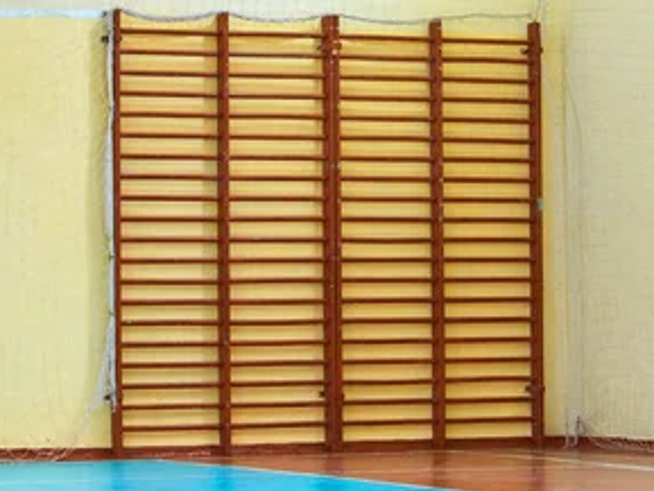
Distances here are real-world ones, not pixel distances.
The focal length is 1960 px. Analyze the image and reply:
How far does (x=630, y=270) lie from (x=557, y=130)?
130 cm

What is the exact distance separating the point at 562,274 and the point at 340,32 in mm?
2329

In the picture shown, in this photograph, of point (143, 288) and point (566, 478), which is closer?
point (566, 478)

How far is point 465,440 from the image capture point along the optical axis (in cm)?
1380

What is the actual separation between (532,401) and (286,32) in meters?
3.13

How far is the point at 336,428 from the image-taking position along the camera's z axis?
531 inches

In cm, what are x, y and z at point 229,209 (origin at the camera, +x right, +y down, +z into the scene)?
(-66, -25, 1332)

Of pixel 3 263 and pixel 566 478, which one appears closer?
pixel 566 478

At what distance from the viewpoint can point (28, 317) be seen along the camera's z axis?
13133mm

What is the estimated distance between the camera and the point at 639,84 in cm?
1317

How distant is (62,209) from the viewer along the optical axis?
13224mm

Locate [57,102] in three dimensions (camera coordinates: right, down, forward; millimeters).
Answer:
(-1822, -964, 13259)

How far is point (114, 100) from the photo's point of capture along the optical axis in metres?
13.2

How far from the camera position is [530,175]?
550 inches

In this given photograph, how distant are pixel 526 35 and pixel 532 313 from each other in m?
2.01

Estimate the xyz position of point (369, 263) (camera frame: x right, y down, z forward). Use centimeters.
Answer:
(30, 13, 1365)

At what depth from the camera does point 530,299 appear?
13.9 m

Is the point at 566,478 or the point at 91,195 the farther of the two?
the point at 91,195

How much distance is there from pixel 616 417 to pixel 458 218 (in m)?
1.78

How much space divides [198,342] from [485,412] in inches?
84.0

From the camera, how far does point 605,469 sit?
11.3 meters
